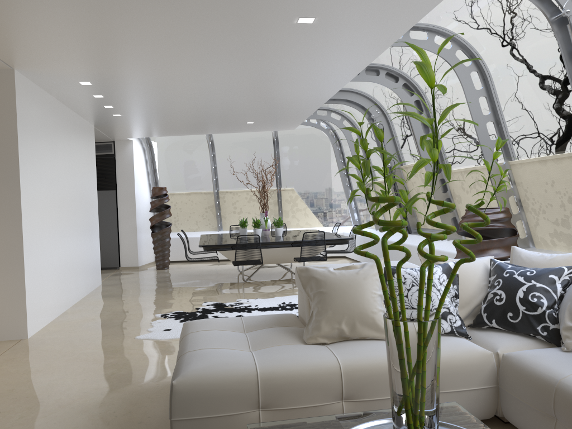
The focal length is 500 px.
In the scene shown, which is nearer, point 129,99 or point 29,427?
point 29,427

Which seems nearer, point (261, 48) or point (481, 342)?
point (481, 342)

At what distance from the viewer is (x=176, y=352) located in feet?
15.2

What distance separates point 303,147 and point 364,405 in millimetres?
9437

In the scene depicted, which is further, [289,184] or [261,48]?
[289,184]

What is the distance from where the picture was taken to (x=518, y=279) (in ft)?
10.4

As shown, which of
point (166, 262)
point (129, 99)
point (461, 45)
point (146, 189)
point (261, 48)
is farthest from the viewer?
point (146, 189)

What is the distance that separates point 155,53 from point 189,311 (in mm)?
3224

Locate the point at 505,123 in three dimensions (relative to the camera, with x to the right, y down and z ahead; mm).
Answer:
(2459, -1018, 5555)

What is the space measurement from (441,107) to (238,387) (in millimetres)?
5340

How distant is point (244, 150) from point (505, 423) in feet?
31.7

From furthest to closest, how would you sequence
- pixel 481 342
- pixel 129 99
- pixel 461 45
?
1. pixel 129 99
2. pixel 461 45
3. pixel 481 342

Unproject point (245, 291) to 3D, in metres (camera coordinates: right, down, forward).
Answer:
(-0.64, 1.21, 7.78)

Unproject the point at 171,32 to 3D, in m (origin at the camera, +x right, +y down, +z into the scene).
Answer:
(-1.01, -1.61, 4.36)

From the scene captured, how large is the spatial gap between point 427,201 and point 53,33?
19.2 feet

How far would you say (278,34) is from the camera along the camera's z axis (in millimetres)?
4538

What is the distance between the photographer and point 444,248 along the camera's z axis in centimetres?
687

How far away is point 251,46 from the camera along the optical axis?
15.8ft

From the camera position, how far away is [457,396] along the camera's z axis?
2.80 meters

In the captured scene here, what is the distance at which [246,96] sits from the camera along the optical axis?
7.06 metres

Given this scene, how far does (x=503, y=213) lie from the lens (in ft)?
15.6

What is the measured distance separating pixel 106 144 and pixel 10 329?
23.5ft

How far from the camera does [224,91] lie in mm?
6727
